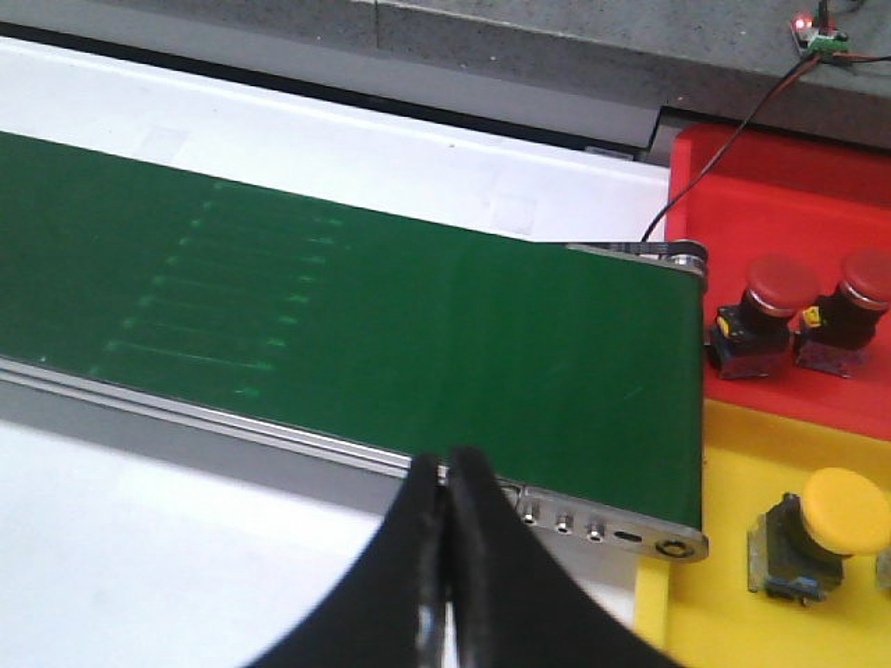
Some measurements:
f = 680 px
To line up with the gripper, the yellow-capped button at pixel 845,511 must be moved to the left in this image.
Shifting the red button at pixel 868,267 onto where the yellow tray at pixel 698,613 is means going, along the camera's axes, 109 mm left, 170 mm down and 44 mm back.
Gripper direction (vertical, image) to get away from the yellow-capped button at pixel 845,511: up.
